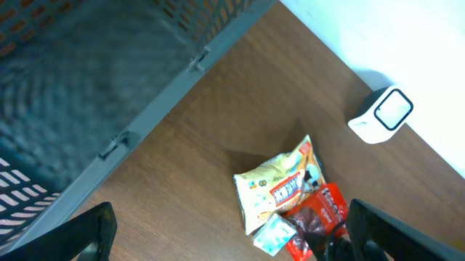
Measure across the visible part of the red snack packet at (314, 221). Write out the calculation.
Physical span: about 15.2 cm
Edge pixels: (287, 242), (343, 200)
Apparent span = sqrt((343 - 287)^2 + (242 - 200)^2) = 70 px
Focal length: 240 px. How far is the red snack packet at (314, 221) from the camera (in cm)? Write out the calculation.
Distance = focal length * physical span / apparent span = 240 * 15.2 / 70 = 52.1 cm
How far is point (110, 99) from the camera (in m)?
0.418
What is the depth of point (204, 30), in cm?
41.8
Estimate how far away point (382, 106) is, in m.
0.544
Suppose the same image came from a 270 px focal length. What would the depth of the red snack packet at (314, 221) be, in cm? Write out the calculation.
Distance = focal length * physical span / apparent span = 270 * 15.2 / 70 = 58.6 cm
